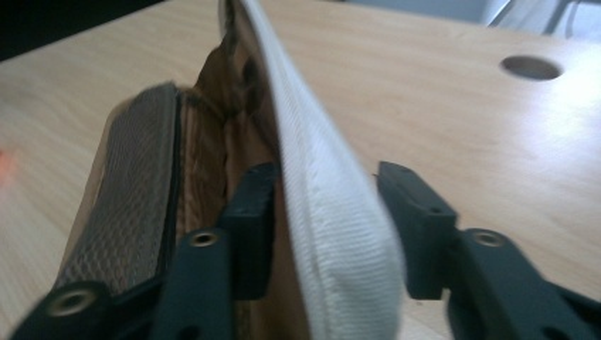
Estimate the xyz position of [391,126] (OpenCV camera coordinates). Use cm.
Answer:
(7.3, -3.4, 24.5)

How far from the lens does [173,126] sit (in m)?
0.171

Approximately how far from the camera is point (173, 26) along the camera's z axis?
17.49 inches

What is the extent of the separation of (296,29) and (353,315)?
401 mm

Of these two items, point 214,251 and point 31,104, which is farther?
point 31,104

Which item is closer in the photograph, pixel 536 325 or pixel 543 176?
pixel 536 325

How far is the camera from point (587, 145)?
0.213 metres

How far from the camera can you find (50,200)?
219 millimetres

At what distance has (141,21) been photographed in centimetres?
47.3

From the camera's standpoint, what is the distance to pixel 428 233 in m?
0.072

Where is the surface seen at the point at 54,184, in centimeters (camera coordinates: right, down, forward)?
(-18.5, 1.2, 23.0)

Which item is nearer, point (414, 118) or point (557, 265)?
point (557, 265)

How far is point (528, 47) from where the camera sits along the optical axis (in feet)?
1.044

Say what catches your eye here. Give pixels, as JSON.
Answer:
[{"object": "mesh pocket", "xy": [135, 206]}]

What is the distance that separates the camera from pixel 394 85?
287 millimetres

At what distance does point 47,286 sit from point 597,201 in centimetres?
32.1

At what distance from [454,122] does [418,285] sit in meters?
0.201

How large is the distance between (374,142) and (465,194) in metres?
0.073
